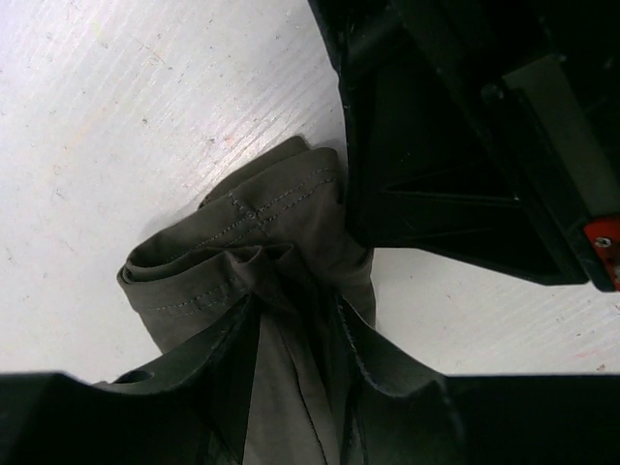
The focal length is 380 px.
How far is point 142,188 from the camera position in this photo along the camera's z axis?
0.517 ft

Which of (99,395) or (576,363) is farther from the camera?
(576,363)

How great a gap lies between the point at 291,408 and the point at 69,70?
0.158m

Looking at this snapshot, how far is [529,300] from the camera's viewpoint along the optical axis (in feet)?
0.507

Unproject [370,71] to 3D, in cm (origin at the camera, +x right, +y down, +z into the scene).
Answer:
(1.0, -3.1, 7.0)

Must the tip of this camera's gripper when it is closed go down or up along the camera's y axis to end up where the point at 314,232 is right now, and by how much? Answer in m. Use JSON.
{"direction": "up", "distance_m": 0.025}

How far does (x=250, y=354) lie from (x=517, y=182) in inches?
3.43

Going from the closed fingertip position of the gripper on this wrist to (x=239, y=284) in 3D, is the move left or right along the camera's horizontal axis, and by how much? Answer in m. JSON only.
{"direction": "left", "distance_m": 0.019}

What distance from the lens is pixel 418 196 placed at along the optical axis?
0.316 feet

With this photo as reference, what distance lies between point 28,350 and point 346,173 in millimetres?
195

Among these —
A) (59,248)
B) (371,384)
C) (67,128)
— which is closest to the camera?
(371,384)

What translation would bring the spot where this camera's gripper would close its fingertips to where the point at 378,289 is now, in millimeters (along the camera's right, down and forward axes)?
(35, -2, 13)

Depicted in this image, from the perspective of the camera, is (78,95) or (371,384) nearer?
(371,384)

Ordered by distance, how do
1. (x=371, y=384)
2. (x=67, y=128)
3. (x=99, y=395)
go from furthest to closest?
(x=67, y=128) → (x=371, y=384) → (x=99, y=395)

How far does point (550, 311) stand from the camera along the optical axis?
155mm

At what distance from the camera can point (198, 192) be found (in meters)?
0.155

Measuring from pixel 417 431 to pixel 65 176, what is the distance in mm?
175

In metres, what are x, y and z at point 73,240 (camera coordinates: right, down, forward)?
(-0.112, 0.002, 0.172)

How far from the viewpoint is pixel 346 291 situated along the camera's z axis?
0.461 feet

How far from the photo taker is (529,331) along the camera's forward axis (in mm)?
160

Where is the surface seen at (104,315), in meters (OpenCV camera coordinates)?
(-0.105, 0.039, 0.185)

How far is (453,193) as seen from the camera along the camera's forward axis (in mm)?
86

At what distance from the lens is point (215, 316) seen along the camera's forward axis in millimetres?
138

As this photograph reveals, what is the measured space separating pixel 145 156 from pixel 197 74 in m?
0.040

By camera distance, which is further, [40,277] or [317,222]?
[40,277]

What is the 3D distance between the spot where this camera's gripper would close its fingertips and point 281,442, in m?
0.064

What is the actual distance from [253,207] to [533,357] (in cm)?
13.7
